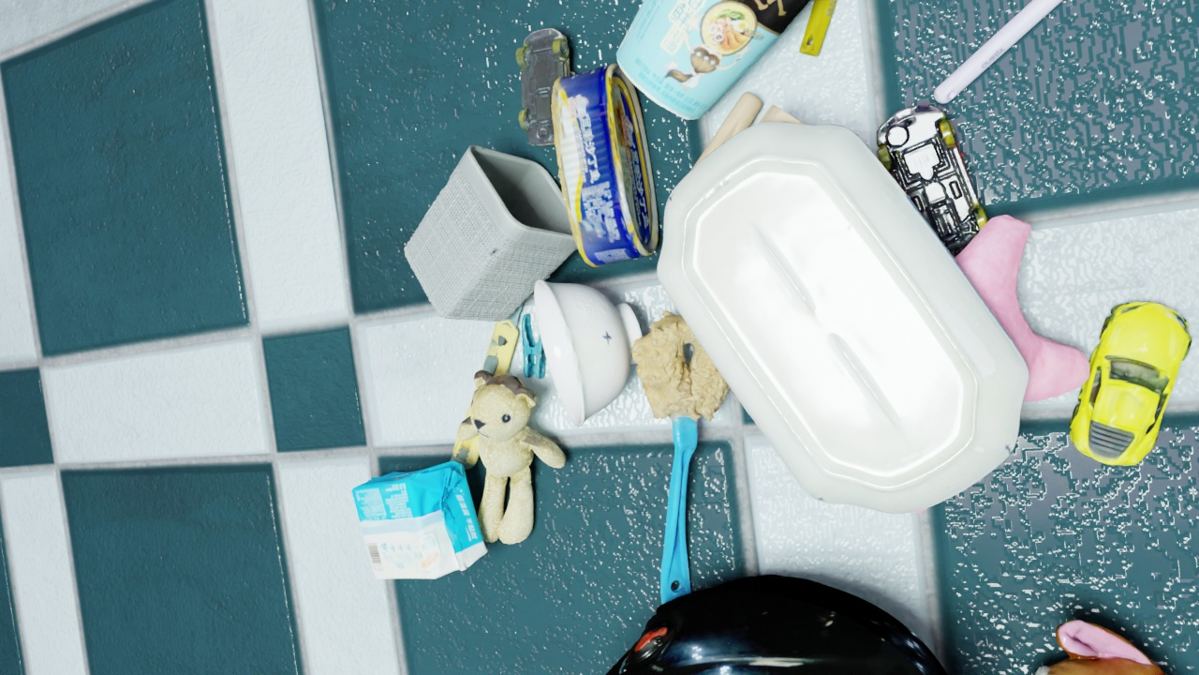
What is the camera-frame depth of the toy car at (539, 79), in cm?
69.3
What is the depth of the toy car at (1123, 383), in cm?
53.6
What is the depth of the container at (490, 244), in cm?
69.2
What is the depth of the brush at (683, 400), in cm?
66.3
